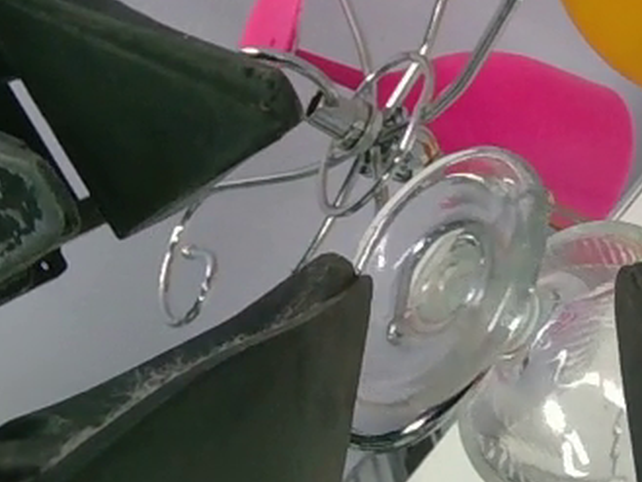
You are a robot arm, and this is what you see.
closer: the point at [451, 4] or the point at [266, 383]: The point at [266, 383]
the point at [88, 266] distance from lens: 25.5 in
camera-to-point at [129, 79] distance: 7.9 in
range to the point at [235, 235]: 25.4 in
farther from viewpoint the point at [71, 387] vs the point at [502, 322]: The point at [71, 387]
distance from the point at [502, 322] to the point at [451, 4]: 17.8 in
